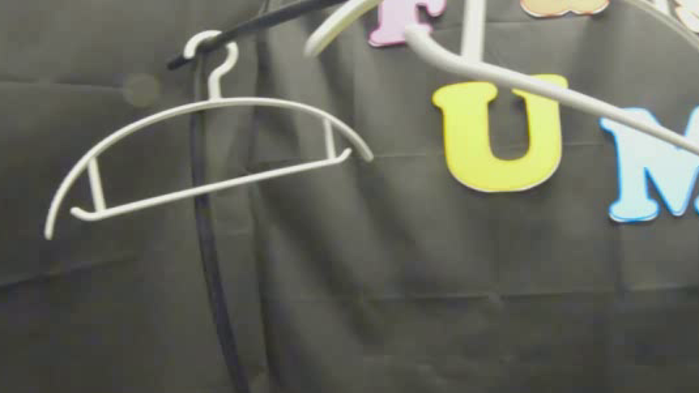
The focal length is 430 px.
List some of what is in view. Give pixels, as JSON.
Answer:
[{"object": "bare white hanger", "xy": [525, 42]}, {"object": "black upright pole", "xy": [216, 283]}]

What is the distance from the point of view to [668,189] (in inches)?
27.32

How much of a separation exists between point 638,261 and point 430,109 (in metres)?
0.63

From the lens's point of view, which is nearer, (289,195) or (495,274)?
(495,274)

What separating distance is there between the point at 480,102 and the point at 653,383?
84.1cm

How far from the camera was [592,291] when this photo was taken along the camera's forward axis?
0.75 meters

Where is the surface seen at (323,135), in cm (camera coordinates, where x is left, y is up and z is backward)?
(7.3, 18.3, -109.2)

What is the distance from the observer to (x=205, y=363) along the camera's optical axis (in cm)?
88.3

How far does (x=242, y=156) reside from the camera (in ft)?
3.78

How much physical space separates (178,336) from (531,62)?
3.651 ft

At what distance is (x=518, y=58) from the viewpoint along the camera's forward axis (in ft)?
3.09

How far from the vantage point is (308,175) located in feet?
3.58

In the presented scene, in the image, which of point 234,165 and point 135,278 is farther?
point 234,165

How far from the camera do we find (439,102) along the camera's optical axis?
0.98 m

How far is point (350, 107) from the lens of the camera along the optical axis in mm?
1093

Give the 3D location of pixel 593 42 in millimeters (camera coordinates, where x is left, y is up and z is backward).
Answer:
(-570, 456, -840)

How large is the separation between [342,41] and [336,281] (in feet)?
2.53
